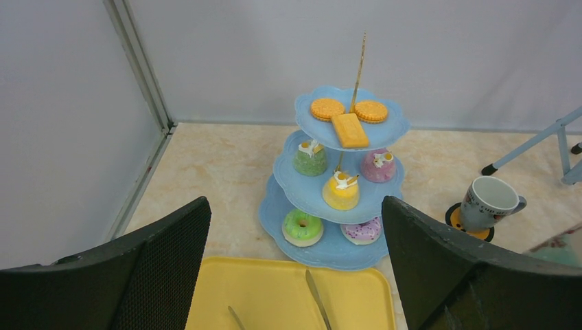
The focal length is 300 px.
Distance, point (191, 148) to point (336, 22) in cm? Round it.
41 centimetres
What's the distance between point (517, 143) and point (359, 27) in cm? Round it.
46 centimetres
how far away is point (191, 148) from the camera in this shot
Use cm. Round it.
67 centimetres
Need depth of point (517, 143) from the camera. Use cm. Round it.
68 centimetres
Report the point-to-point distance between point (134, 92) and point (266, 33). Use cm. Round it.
32 centimetres
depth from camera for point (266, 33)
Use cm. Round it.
60 centimetres
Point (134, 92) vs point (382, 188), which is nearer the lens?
Point (382, 188)
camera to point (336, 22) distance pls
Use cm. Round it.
58 centimetres
